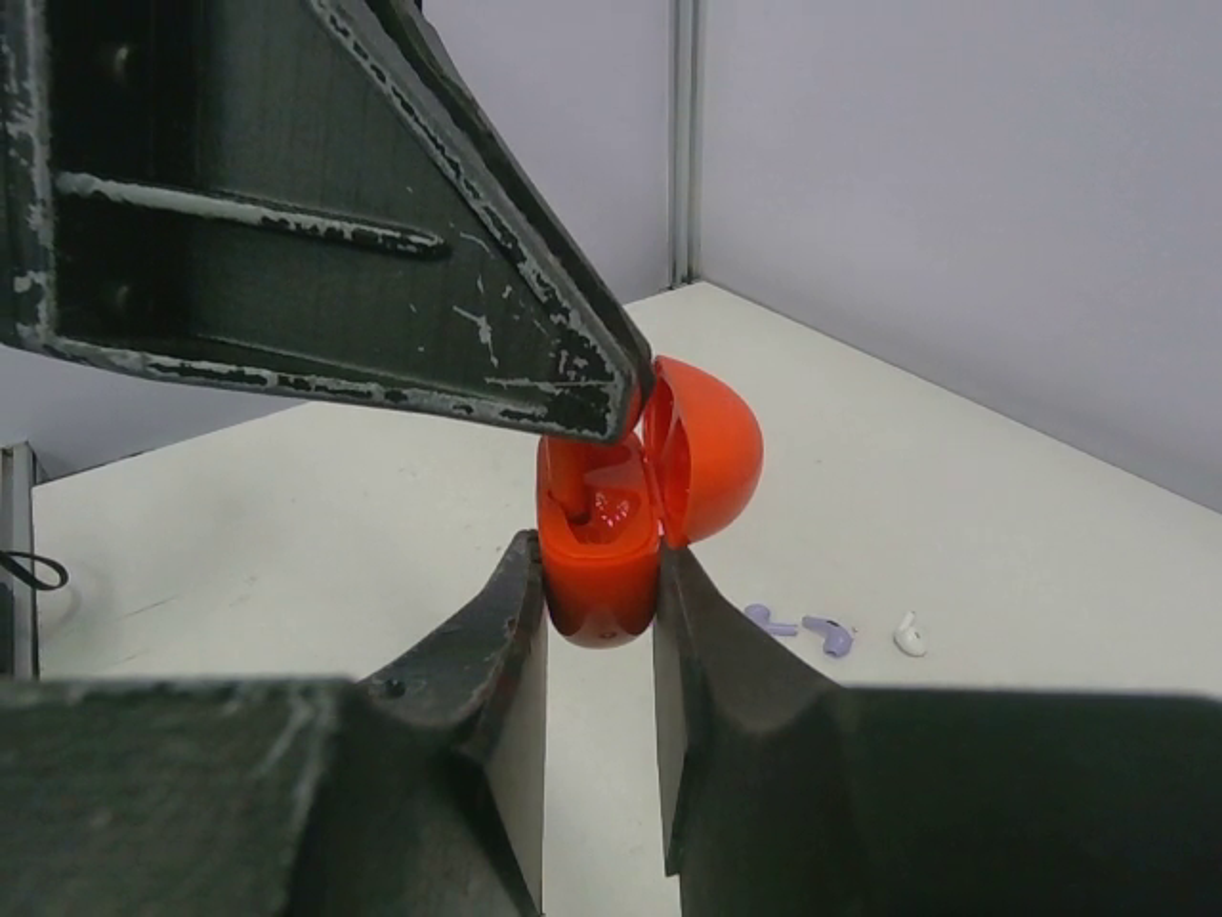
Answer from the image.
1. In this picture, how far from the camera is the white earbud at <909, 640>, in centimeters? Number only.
42.4
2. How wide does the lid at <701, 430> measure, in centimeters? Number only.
2.2
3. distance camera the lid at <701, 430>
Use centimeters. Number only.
12.2
